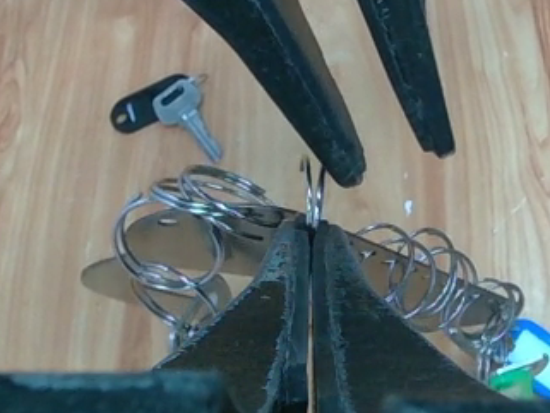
<question>Where along the depth axis is the spot at pixel (95, 362), counting from the camera? I need it in mm.</question>
<answer>Approximately 352 millimeters.</answer>
<question>Estimate the distance from the camera to the spot at pixel (321, 227). I need it in mm.</question>
<answer>Approximately 144 millimeters.</answer>
<question>Compare the depth of the spot at pixel (95, 83) and the spot at pixel (547, 26). Which is farther?</question>
<answer>The spot at pixel (95, 83).</answer>
<question>camera to the spot at pixel (362, 336) distance pls
I need it in mm.</question>
<answer>Approximately 92 millimeters.</answer>
<question>Guess how far the spot at pixel (95, 216) is from the lens. I need it in mm.</question>
<answer>Approximately 383 millimeters.</answer>
<question>Please give distance of the spot at pixel (95, 216) from the spot at pixel (95, 362). I need it in mm.</question>
<answer>Approximately 74 millimeters.</answer>
<question>How far does the camera sit from the spot at pixel (302, 199)? I need it in mm.</question>
<answer>Approximately 353 millimeters.</answer>
